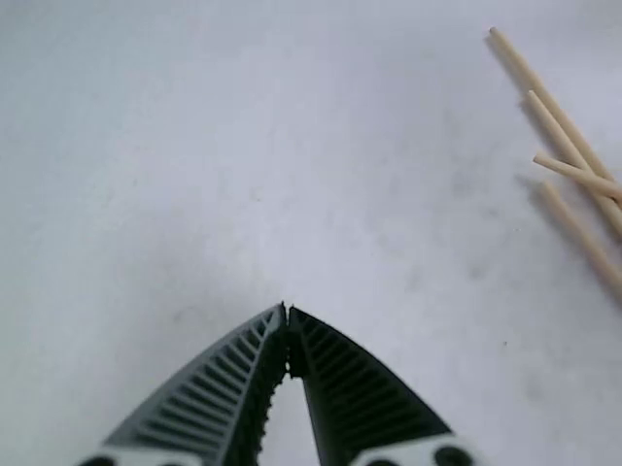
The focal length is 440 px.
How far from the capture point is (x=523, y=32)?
0.235 metres

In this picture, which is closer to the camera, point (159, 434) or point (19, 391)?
point (159, 434)

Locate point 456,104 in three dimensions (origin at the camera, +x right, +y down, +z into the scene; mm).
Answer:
(74, -66, 227)

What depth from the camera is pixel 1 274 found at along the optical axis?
0.254m

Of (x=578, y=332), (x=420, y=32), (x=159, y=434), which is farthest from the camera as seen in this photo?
(x=420, y=32)

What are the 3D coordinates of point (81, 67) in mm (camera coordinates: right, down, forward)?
(-166, -119, 317)

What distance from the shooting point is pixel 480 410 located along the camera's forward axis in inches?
6.57

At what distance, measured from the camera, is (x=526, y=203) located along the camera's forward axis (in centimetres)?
19.7

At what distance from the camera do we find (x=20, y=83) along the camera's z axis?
1.074 ft

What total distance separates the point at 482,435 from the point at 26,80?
372mm

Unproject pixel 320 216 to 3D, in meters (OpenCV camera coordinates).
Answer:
(0.004, -0.008, 0.219)

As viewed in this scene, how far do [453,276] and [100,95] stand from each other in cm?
25.7

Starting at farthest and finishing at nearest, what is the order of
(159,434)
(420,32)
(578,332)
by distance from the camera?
(420,32) → (578,332) → (159,434)

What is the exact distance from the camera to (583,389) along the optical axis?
16.2 cm

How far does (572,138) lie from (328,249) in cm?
12.4

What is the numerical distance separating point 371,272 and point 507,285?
0.057 m

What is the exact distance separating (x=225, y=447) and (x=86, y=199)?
0.227 metres

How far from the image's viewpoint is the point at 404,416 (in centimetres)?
8.6

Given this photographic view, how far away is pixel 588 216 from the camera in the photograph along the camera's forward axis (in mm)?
187

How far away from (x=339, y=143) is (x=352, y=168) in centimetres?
1.8

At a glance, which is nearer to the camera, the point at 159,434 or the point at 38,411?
the point at 159,434

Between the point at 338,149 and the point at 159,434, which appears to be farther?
the point at 338,149

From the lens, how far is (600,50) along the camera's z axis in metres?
0.219
